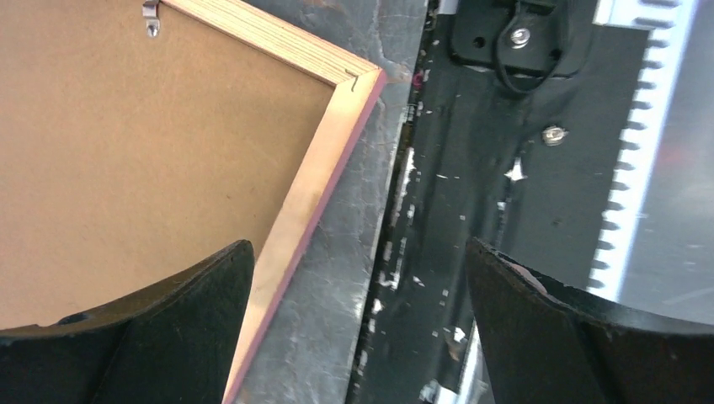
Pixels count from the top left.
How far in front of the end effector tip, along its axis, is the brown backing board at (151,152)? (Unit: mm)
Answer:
91 millimeters
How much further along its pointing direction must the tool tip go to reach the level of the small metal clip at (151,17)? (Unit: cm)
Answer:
15.3 centimeters
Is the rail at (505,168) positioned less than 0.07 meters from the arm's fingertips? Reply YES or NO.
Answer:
NO
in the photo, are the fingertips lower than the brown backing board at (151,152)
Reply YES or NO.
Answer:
YES
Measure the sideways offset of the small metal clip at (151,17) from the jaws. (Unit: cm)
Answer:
Left by 12.9 centimeters
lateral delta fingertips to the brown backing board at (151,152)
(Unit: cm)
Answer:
Left by 13.2 centimeters
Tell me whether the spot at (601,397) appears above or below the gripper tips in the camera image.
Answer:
Below
